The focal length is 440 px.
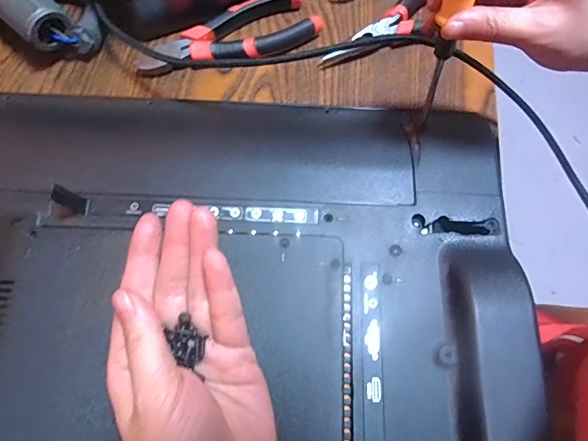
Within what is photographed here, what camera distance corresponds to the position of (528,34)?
0.747ft

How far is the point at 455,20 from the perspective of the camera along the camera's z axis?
232 millimetres

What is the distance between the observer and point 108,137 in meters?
0.319

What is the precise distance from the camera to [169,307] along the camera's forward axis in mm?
210

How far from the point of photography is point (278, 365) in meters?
0.237

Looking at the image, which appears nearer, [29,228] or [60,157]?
[29,228]

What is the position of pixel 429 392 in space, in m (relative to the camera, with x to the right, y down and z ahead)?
(0.080, 0.101, 0.255)

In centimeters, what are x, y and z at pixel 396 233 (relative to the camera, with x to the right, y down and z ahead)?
(6.8, 0.9, 28.6)

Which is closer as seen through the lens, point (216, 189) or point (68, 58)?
point (216, 189)

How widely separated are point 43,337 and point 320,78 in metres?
0.279

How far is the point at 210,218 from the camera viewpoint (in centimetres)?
20.5

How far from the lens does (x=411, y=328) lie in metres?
0.266

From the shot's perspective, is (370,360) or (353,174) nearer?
(370,360)

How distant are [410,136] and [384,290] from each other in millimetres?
120

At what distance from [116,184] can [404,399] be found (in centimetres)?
22.6

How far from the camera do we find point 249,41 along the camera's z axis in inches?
14.70

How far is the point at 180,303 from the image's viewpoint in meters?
0.212

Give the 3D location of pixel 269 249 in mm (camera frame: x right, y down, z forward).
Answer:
(-14, 17, 260)

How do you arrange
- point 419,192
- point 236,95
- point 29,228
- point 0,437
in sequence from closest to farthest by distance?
point 0,437 < point 29,228 < point 419,192 < point 236,95

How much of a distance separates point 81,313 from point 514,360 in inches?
9.59

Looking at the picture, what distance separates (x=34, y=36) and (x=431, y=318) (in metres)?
0.361

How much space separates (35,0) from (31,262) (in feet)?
0.714

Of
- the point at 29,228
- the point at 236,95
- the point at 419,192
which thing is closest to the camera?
the point at 29,228
